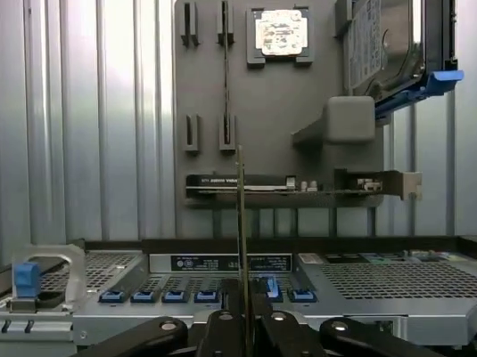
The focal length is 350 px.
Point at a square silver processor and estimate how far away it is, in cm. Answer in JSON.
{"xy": [281, 28], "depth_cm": 33.5}
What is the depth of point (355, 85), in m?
0.307
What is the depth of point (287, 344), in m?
0.091
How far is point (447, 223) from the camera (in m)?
0.350
